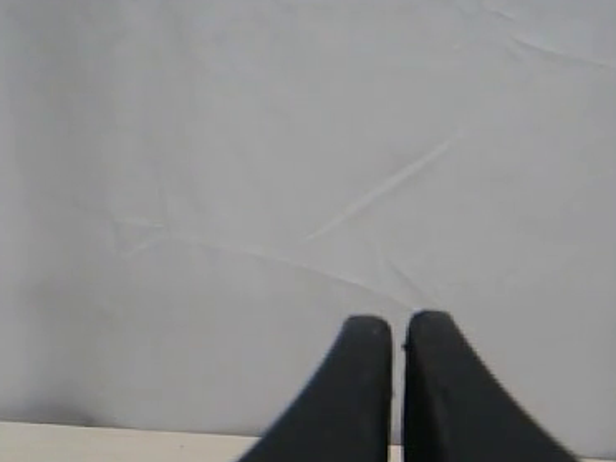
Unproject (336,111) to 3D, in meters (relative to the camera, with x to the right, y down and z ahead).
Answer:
(0.026, -0.107, 0.725)

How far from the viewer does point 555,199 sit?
724mm

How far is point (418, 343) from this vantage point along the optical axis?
108 mm

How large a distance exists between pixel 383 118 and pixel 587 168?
189mm

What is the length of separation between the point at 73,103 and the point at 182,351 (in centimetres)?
24.6

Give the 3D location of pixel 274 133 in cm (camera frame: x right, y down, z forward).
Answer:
(-3.0, -8.8, 73.4)

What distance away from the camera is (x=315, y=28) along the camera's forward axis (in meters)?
0.707

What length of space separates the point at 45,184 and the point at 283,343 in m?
0.258

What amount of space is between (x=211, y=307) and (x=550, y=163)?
13.26 inches

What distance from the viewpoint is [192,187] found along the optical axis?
74.9 cm

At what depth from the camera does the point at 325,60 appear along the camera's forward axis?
0.714 m

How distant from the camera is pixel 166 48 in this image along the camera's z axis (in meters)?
0.721

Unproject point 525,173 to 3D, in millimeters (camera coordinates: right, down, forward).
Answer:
(196, -52, 722)

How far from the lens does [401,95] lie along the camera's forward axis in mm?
716

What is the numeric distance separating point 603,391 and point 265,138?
1.273 ft

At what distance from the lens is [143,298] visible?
771mm

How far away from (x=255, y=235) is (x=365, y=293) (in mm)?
114

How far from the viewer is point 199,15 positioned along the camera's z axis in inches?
27.99
